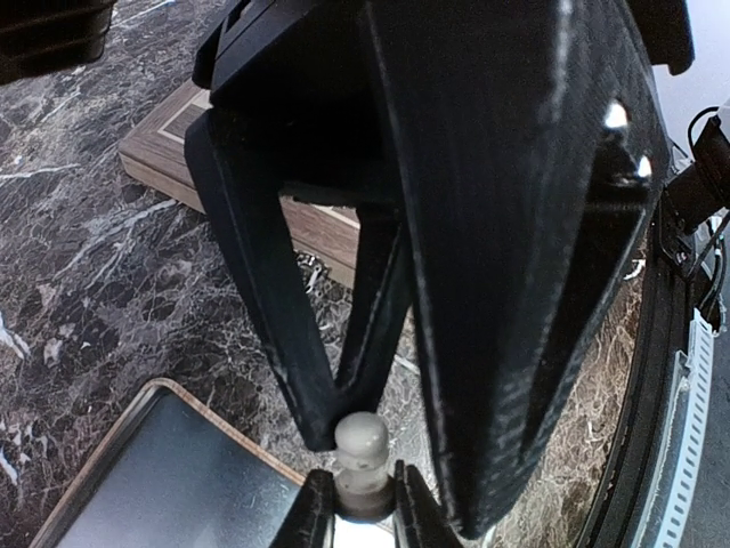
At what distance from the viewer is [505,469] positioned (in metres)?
0.051

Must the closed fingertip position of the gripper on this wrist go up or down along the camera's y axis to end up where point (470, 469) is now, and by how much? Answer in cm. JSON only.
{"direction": "up", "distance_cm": 2.8}

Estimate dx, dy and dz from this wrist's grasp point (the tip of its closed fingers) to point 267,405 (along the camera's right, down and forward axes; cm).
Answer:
(-4.7, 1.3, 9.8)

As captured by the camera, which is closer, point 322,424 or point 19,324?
point 322,424

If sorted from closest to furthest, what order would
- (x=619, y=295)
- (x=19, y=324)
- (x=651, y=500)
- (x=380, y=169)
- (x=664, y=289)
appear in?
(x=380, y=169) < (x=19, y=324) < (x=651, y=500) < (x=619, y=295) < (x=664, y=289)

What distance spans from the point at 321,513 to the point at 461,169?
0.070m

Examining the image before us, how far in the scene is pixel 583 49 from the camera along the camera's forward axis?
0.026m

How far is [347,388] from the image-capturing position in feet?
0.291

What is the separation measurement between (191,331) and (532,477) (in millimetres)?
217

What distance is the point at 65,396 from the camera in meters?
0.163

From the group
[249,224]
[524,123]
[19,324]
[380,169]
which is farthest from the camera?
[19,324]

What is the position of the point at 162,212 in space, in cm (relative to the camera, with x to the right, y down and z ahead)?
(-12.0, -3.9, 22.2)

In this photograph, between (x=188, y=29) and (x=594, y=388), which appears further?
(x=188, y=29)

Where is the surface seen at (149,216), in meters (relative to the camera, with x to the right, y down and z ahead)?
(-0.128, -0.036, 0.219)

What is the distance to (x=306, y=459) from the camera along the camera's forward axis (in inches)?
7.18

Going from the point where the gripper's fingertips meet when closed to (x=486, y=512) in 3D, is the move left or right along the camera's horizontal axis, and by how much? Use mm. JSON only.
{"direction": "right", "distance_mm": 19}

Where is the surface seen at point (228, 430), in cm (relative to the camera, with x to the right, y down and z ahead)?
(-6.0, 7.3, 16.9)

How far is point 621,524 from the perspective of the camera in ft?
0.635

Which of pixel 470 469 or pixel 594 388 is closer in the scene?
pixel 470 469

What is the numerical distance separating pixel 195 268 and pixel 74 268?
0.079 meters

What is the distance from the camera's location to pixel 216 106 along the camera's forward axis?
0.227 ft

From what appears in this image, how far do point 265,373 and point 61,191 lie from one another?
188 mm

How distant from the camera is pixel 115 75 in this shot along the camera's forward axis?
264 millimetres

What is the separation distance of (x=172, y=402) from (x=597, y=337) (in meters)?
0.287

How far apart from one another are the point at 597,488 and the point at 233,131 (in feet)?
0.947

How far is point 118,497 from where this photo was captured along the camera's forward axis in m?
0.149

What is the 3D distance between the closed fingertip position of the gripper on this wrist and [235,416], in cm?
11.2
